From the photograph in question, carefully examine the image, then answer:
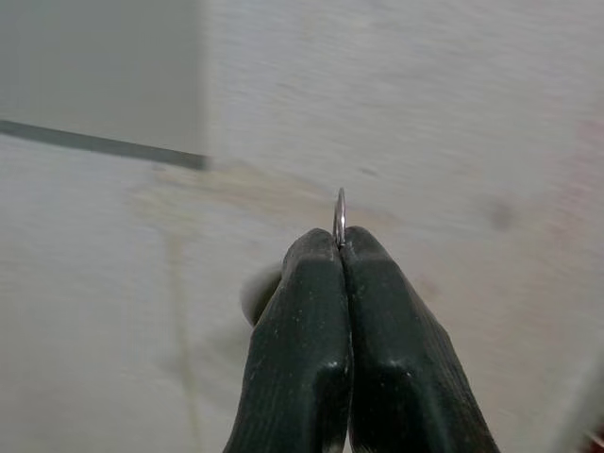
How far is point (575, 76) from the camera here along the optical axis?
0.553 ft

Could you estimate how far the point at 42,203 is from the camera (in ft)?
0.918

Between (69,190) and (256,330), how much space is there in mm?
259

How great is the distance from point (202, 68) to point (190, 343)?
21.2 cm

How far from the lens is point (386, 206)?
0.713 feet

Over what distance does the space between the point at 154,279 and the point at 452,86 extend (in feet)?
0.781

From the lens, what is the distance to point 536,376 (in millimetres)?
242

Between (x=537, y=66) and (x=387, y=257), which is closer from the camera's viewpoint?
(x=387, y=257)

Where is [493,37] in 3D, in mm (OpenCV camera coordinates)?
(86, -83, 169)

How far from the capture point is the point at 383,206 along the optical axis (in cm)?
21.8

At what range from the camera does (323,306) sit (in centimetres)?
6.4

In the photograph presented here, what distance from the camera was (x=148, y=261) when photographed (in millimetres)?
281

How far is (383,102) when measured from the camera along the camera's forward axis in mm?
193

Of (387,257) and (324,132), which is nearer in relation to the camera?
(387,257)

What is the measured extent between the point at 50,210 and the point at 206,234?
0.125m

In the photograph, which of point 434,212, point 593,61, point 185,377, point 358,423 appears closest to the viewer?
point 358,423

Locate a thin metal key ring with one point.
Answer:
[341, 215]

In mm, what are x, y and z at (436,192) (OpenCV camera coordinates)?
(74, -16, 207)
